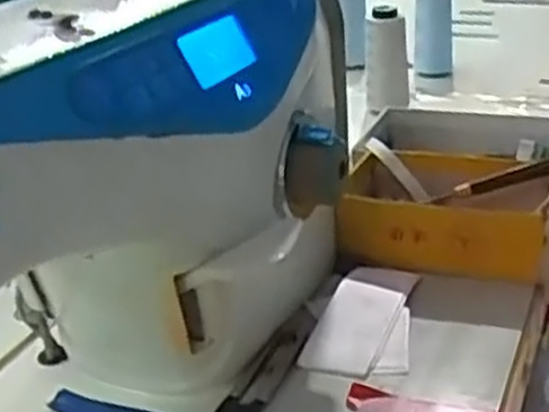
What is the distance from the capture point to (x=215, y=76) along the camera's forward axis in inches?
16.90

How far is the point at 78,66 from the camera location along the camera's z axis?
36.7 cm

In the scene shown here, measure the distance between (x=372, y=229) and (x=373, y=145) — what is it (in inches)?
3.47

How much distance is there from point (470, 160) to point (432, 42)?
42.3cm

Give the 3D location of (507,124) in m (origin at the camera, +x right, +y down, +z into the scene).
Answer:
(0.193, -0.067, 0.706)

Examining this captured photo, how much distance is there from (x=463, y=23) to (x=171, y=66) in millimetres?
980

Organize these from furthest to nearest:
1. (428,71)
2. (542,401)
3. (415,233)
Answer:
(428,71) → (542,401) → (415,233)

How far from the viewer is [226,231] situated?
0.45 meters

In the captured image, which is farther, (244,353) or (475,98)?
(475,98)

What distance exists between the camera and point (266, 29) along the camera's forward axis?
1.535ft

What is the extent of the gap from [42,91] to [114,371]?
0.735ft

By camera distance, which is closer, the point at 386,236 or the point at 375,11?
the point at 386,236

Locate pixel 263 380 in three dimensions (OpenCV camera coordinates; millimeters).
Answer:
(-6, 100, 510)

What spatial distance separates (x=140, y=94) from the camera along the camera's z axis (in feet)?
1.27

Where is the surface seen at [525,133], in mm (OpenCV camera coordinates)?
(208, -60, 706)

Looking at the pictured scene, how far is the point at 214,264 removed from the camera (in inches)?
17.73

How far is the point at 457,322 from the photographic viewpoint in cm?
54.0

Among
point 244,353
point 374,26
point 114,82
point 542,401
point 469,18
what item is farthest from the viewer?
point 469,18

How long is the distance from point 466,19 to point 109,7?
37.68 inches

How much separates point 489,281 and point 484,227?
0.04 m

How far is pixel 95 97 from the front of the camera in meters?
0.37

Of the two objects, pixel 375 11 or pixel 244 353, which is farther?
pixel 375 11

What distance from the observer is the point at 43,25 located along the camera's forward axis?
384 millimetres
